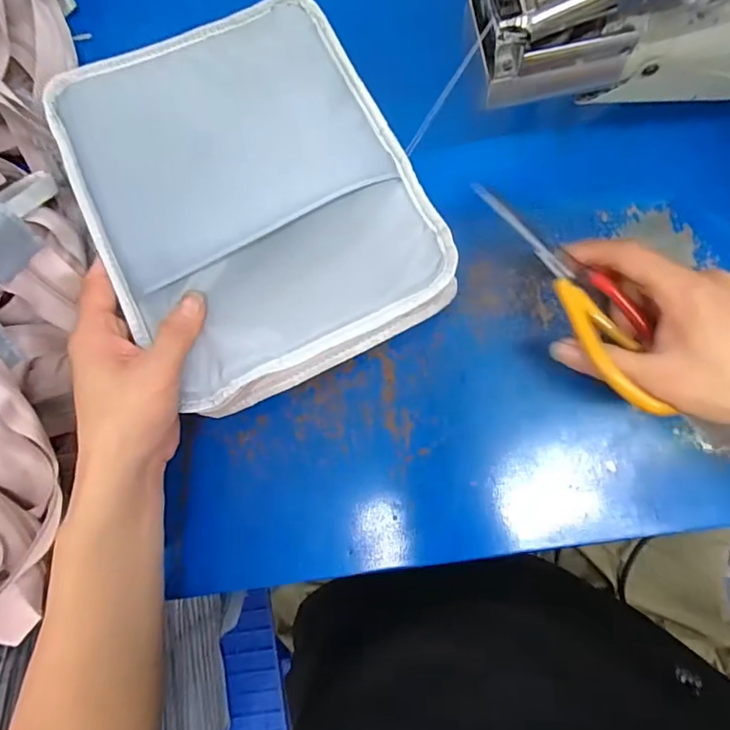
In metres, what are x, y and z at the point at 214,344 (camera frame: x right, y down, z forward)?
(-0.103, -0.015, 0.351)

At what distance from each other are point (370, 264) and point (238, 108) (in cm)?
16.3

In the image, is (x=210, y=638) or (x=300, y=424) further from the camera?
(x=210, y=638)

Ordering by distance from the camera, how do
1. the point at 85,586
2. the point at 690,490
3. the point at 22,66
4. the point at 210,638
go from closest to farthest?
1. the point at 85,586
2. the point at 690,490
3. the point at 22,66
4. the point at 210,638

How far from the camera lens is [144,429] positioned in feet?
1.063

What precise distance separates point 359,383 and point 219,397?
109mm

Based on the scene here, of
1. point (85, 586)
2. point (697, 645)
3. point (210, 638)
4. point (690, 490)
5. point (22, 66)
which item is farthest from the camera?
point (210, 638)

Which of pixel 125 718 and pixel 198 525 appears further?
pixel 198 525

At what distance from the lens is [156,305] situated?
352 millimetres

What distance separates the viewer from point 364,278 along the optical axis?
1.162 ft

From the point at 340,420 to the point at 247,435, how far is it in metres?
0.074

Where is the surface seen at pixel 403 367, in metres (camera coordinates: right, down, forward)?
(0.031, 0.001, 0.401)

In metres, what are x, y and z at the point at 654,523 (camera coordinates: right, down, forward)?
(0.212, 0.115, 0.372)

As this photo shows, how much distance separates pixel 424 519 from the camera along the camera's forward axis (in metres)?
0.391

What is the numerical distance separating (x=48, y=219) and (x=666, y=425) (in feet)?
1.539

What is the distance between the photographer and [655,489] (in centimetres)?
37.1

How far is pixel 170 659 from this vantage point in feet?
2.344

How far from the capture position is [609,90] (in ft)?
1.029

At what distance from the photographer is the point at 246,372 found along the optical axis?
0.346 metres

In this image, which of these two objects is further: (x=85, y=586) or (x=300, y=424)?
(x=300, y=424)

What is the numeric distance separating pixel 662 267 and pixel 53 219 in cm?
41.5

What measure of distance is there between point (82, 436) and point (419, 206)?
0.259m

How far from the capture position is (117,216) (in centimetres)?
35.5
